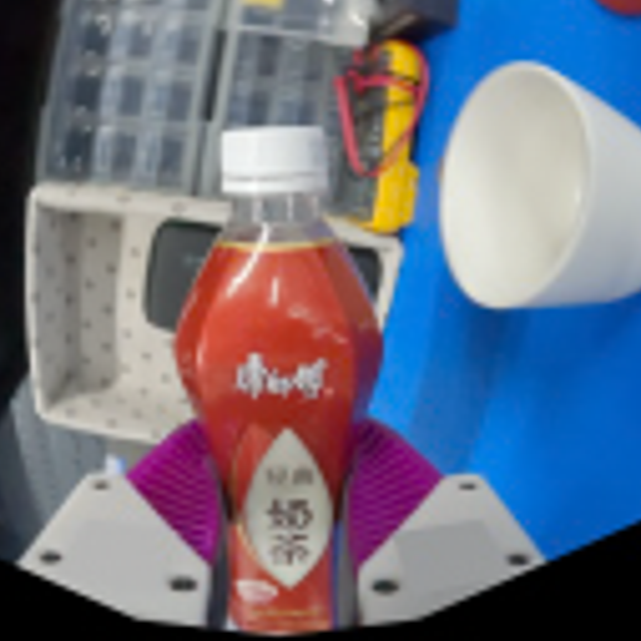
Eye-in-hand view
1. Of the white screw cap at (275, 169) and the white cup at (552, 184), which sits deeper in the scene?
The white cup
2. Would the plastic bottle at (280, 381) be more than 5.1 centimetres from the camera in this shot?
Yes
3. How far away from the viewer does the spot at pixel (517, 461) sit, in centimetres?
~23.4 centimetres
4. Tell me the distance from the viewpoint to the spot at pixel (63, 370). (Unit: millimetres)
~440 millimetres
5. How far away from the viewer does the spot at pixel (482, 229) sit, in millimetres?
~180 millimetres
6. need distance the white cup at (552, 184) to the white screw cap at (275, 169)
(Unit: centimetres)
~15.0 centimetres
